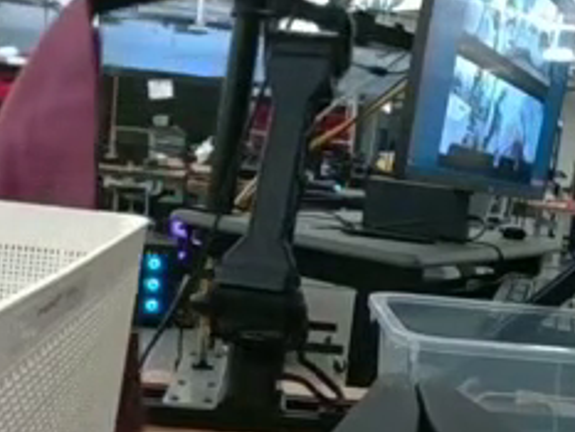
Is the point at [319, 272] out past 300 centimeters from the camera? no
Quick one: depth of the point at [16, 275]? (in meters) The camera is 0.496 meters from the point at [16, 275].
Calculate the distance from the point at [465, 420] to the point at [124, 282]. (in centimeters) Estimated: 36.1 centimeters.
